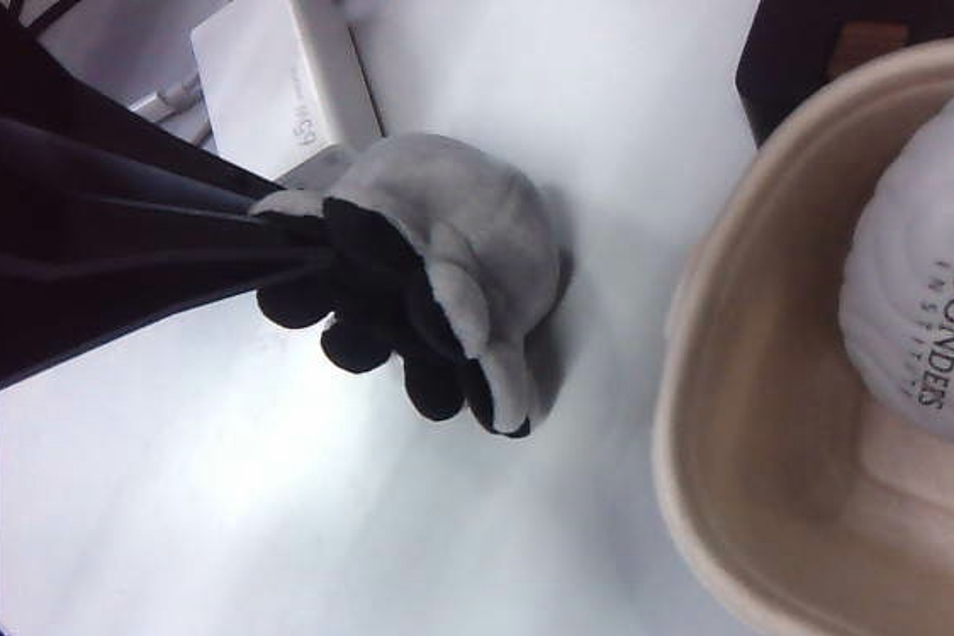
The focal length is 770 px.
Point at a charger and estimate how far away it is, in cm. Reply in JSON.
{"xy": [291, 111], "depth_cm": 22.9}
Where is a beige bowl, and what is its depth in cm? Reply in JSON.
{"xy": [910, 558], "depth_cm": 17.3}
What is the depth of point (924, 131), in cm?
13.0
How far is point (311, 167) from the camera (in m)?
0.227
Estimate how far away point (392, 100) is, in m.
0.255
